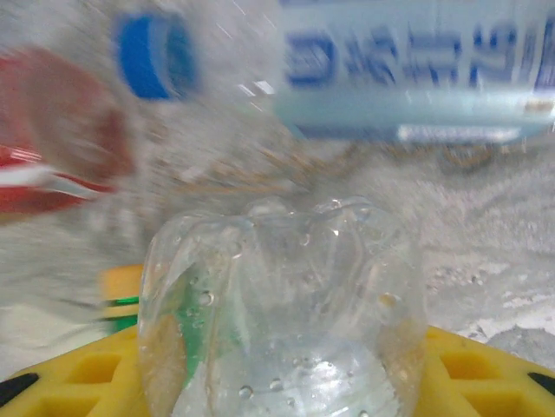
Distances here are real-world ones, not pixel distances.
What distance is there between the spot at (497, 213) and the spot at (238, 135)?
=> Approx. 11.4 cm
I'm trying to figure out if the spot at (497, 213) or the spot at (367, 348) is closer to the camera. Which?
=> The spot at (367, 348)
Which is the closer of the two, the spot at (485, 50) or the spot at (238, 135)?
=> The spot at (485, 50)
